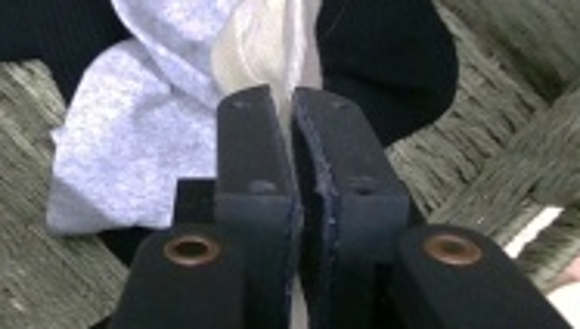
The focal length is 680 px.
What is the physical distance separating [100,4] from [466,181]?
18.7 cm

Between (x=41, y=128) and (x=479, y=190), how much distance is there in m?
0.202

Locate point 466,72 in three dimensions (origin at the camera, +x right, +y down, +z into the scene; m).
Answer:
(0.081, -0.043, 0.320)

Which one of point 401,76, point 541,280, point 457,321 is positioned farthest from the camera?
point 401,76

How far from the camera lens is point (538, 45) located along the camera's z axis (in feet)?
1.050

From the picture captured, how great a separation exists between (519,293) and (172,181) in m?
0.238

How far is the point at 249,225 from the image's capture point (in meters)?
0.080

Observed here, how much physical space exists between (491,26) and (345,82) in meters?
0.073

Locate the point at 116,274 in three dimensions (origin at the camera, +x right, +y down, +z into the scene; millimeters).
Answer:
(-83, 52, 319)

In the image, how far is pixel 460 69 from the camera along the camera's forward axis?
319 mm

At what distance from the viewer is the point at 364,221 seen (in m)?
0.081

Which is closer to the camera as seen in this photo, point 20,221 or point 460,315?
point 460,315

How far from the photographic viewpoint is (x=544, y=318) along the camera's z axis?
0.066m

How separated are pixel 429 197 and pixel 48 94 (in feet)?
0.611

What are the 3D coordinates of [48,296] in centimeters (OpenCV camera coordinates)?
(-10.2, 5.6, 28.1)

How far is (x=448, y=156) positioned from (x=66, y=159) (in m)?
0.174

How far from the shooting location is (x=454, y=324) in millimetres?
64

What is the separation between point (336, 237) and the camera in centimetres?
8.1

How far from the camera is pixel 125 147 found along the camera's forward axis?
0.939ft

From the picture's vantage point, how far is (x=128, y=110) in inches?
11.11

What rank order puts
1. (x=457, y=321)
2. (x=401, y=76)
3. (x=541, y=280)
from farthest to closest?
(x=401, y=76) > (x=541, y=280) > (x=457, y=321)

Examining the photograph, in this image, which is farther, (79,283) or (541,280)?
(79,283)
